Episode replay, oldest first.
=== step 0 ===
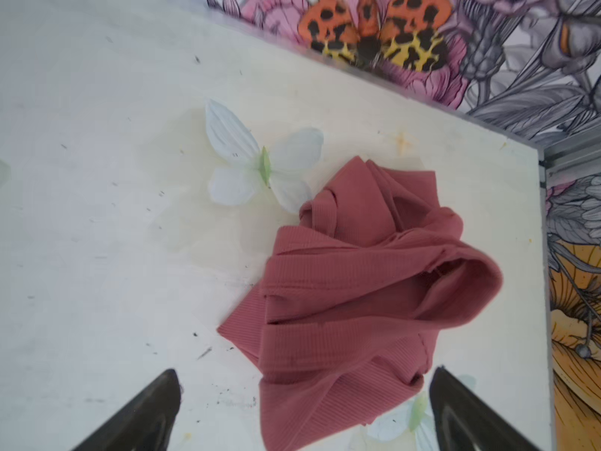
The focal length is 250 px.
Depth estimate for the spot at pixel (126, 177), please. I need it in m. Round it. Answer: approximately 0.19 metres
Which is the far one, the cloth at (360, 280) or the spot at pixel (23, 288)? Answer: the spot at pixel (23, 288)
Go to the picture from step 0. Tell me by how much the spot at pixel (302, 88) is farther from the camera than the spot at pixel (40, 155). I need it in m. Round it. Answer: approximately 0.07 metres
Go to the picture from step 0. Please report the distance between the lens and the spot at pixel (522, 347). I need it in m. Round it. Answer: approximately 0.26 metres
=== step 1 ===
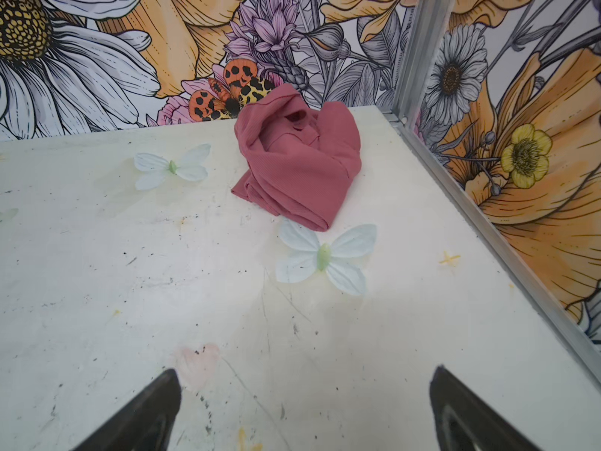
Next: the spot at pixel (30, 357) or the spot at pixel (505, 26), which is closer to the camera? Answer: the spot at pixel (30, 357)
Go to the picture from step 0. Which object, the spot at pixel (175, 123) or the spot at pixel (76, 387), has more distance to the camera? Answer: the spot at pixel (175, 123)
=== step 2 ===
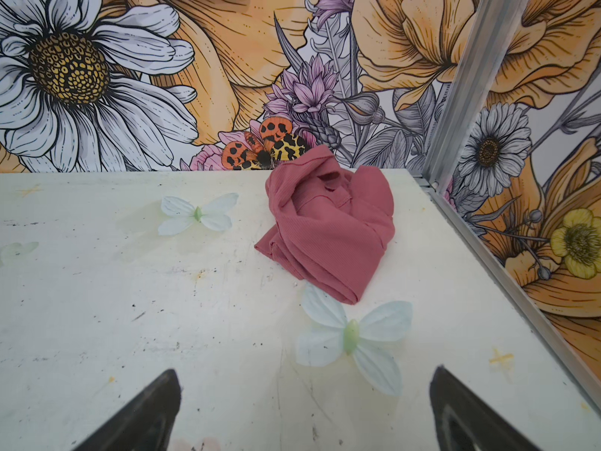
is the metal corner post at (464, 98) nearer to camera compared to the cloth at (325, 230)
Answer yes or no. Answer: no
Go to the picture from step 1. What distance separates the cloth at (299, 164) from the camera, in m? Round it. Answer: approximately 0.24 metres
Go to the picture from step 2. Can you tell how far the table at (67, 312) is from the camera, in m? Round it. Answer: approximately 0.23 metres
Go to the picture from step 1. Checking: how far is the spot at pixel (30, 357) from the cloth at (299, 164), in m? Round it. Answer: approximately 0.26 metres
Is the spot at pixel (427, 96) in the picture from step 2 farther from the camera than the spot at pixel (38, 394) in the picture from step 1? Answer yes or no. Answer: yes
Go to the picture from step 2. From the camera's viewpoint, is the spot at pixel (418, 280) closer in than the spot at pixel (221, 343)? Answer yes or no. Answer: no
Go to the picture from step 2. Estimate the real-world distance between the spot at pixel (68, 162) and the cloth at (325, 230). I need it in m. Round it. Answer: approximately 0.48 metres
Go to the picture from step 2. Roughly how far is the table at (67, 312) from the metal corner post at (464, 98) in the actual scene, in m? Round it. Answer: approximately 0.55 metres
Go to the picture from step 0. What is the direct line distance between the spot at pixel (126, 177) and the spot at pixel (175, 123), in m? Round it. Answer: approximately 0.05 metres
